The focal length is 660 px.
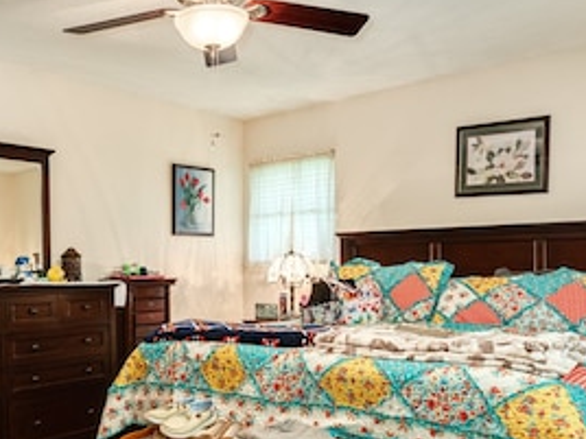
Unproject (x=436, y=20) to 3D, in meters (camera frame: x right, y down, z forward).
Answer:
(0.74, -1.05, 3.69)

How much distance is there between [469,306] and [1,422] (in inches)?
104

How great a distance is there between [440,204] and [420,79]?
0.88 metres

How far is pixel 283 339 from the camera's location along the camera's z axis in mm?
2889

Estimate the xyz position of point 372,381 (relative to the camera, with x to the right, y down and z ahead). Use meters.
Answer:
(0.28, 0.59, 2.41)

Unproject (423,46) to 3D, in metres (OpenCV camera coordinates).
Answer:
(0.75, -1.01, 4.10)

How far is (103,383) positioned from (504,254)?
2.59 meters

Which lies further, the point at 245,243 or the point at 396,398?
the point at 245,243

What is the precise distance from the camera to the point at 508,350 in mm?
2540

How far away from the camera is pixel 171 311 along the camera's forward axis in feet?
16.7

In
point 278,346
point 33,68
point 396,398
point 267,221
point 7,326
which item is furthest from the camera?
point 267,221

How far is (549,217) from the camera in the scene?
4.27 m

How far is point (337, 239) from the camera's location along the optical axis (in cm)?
515

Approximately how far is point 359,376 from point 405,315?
4.70ft

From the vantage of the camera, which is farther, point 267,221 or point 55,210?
point 267,221

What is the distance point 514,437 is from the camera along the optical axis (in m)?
2.05

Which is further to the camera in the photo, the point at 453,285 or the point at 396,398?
the point at 453,285

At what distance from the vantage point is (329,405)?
250cm

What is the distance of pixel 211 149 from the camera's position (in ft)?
18.3

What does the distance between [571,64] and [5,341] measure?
146 inches

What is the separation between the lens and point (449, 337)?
3.02 metres

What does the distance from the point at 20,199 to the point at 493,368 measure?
122 inches

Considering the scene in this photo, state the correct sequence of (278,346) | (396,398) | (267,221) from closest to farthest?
(396,398), (278,346), (267,221)
